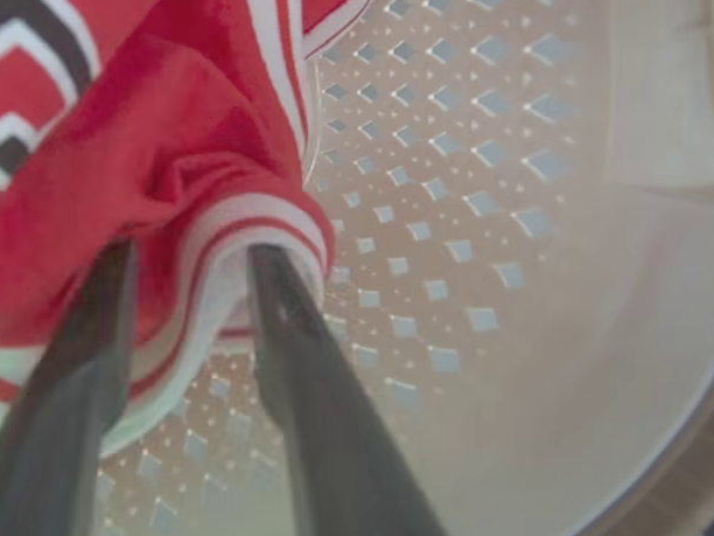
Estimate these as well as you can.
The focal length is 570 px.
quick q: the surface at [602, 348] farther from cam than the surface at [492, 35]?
No
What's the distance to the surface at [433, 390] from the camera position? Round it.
15 cm
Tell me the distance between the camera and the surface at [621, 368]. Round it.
13 cm
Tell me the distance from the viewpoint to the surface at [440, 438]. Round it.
14 cm
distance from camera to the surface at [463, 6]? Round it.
17 cm
